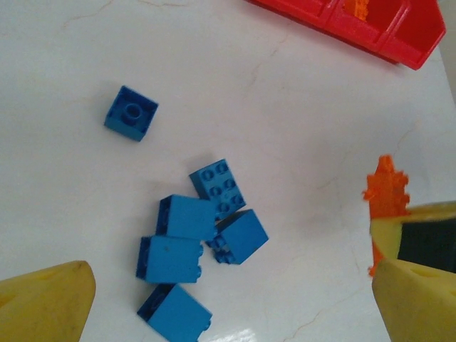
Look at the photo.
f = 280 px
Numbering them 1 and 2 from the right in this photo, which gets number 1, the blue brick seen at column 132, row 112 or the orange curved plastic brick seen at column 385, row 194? the orange curved plastic brick
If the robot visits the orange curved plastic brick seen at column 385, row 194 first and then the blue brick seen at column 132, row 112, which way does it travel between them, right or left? left
